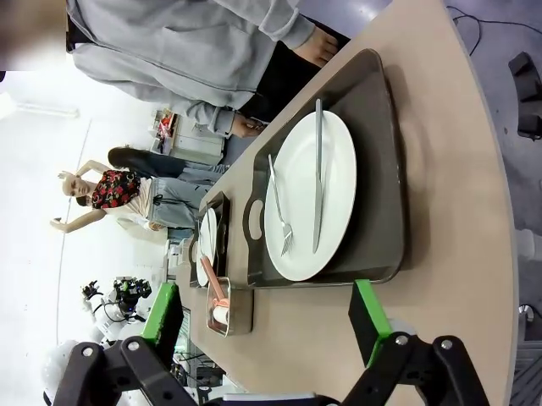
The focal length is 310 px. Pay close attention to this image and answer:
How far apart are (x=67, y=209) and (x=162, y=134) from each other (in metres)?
2.160

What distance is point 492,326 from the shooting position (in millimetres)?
186

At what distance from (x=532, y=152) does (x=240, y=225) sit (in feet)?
3.373

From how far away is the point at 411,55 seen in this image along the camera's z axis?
1.018ft

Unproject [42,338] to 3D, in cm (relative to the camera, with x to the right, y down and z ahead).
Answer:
(-396.8, 225.8, 388.3)

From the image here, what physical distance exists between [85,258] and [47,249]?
0.716 meters

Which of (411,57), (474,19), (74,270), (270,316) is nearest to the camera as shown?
(411,57)

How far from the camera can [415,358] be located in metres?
0.087

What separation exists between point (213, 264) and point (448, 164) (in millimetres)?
742

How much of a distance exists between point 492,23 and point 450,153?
1.295 meters

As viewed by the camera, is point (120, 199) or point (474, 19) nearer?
point (474, 19)

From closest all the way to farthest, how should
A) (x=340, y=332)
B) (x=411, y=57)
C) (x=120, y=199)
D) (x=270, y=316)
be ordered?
(x=411, y=57), (x=340, y=332), (x=270, y=316), (x=120, y=199)

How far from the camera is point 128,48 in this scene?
0.625m

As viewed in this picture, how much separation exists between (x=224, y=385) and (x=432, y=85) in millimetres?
1130

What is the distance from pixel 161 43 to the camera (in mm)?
632

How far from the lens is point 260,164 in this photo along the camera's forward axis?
0.648 meters

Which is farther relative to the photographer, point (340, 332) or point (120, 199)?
point (120, 199)

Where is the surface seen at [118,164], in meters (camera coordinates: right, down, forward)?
(-2.132, -0.611, 3.879)

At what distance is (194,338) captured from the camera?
1.055 metres

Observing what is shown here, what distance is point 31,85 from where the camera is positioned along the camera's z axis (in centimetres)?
372.3

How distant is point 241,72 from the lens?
0.752 metres

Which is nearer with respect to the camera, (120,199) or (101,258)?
(120,199)

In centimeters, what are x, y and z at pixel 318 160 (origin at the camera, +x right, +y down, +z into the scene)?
(6.4, -6.8, 42.4)
